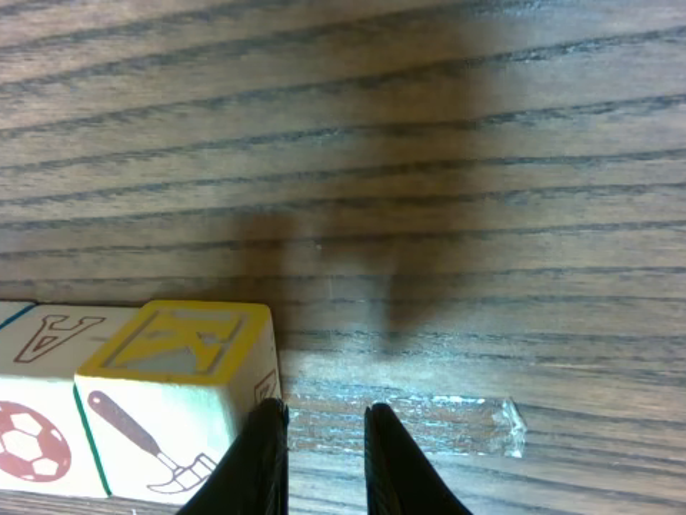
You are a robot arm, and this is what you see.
Q1. Camera-to-pixel [430, 242] range? A rough figure will do. Don't use digits.
A1. ten centimetres

Q2. Tell me whether pixel [533, 389] is closer to the camera than pixel [250, 451]. True or false?
A2. false

Q3. Estimate the distance that separates pixel [430, 242] and pixel [533, 389]. A rough figure will do. Don't use digits.
A3. four centimetres

Q4. Using depth, how far is pixel [315, 198] from pixel [105, 203]? A rough figure will do. Don't use digits.
A4. five centimetres

Q5. what is distance between pixel [250, 451] and pixel [247, 86]
A rough figure will do. Don't use digits.
A5. six centimetres

